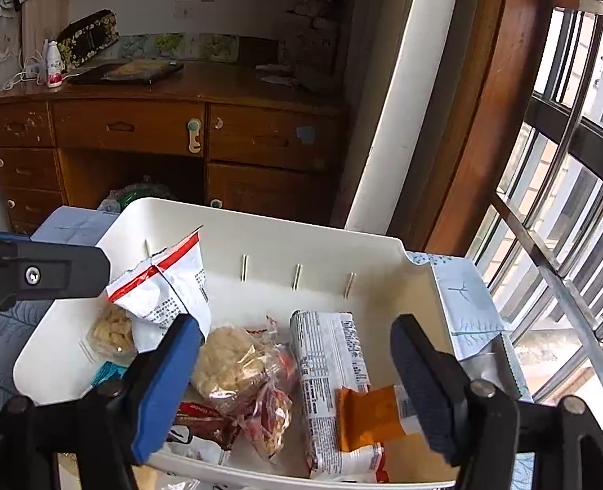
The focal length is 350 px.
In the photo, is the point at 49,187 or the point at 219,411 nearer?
the point at 219,411

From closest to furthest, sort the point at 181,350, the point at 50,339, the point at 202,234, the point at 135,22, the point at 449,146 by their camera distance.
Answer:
the point at 181,350
the point at 50,339
the point at 202,234
the point at 449,146
the point at 135,22

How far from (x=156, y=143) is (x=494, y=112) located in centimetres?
78.9

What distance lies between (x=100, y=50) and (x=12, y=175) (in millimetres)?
581

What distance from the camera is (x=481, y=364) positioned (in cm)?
19.7

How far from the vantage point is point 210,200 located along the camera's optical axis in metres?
0.932

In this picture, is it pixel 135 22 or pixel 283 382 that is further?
pixel 135 22

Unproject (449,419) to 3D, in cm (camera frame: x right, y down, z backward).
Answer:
(3.5, 4.1, -6.8)

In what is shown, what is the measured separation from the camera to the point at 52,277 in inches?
3.42

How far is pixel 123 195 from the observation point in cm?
120.6

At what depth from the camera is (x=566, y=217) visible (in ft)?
1.277

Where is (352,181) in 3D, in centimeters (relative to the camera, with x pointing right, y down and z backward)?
(10.3, -12.6, -67.5)

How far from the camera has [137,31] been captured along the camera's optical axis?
106.1 cm

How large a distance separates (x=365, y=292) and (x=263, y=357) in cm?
16.3

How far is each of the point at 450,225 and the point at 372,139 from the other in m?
0.231

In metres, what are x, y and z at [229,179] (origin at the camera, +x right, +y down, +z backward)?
(-0.190, -0.174, -0.892)

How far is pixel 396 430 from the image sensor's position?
0.202 meters

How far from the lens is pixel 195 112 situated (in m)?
0.774

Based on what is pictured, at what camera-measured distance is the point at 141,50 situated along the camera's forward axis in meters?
1.112

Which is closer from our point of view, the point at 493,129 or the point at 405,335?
the point at 405,335

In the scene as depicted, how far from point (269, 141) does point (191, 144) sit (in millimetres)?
205

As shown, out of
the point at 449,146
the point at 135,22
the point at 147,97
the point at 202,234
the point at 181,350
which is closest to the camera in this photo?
the point at 181,350

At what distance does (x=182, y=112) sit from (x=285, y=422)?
0.767 metres
